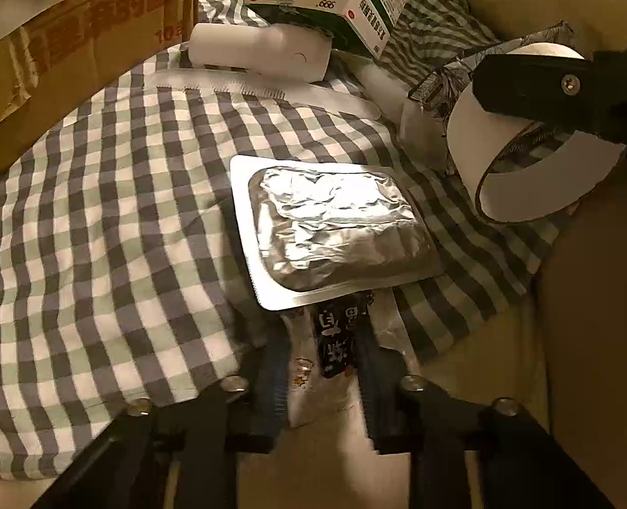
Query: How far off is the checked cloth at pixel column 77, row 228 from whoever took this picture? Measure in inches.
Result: I'd say 4.2 inches.
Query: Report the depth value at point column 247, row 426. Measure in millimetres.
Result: 69 millimetres, roughly.
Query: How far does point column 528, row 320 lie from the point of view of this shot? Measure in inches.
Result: Looks like 5.0 inches.
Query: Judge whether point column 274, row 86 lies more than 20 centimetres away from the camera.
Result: No
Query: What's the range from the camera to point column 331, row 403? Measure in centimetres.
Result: About 9.8 centimetres from the camera.
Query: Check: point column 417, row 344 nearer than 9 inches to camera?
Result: Yes
